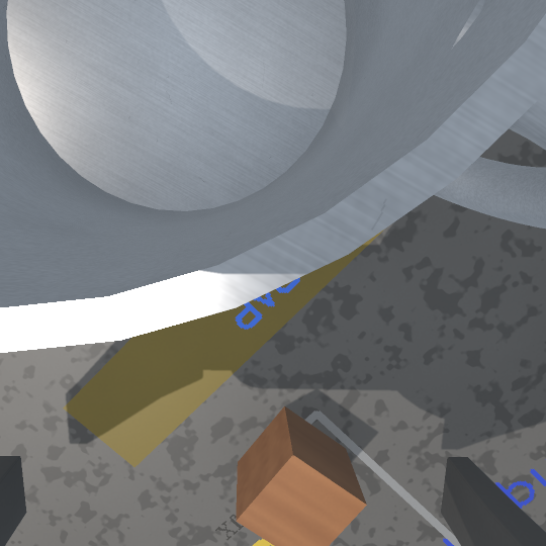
Question: Please identify which of the spot at pixel (272, 63) and the block is closest to the gripper fingertips.
Answer: the block

Question: Q: lateral offset of the spot at pixel (266, 101) from the end effector's fingertips.
Answer: 0.8 centimeters right

Question: Find the left/right offset of the spot at pixel (393, 259) relative to the tips of the gripper.
Answer: 4.5 centimeters right

Question: Which direction, up or down in its own view, must the hand go to point right at the spot at pixel (393, 259)?
Answer: up

Question: By how much should the gripper move forward to bring its tips level with the spot at pixel (393, 259)?
Answer: roughly 2.1 centimeters

Question: Tell me the up/down offset of the spot at pixel (266, 101) relative to the end effector's line of sight in the wrist image.
Answer: 9.7 centimeters up

